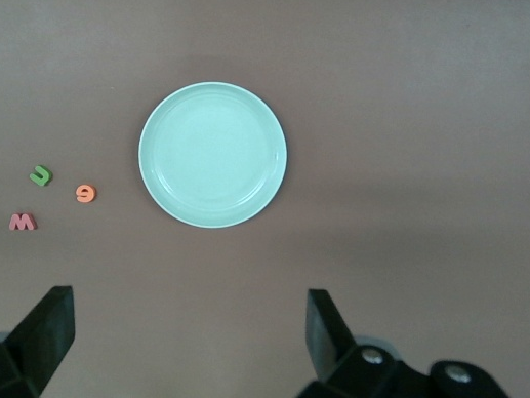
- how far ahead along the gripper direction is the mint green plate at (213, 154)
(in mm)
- 394 mm
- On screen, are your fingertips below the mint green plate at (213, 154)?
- yes
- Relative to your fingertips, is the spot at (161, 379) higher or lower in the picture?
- lower
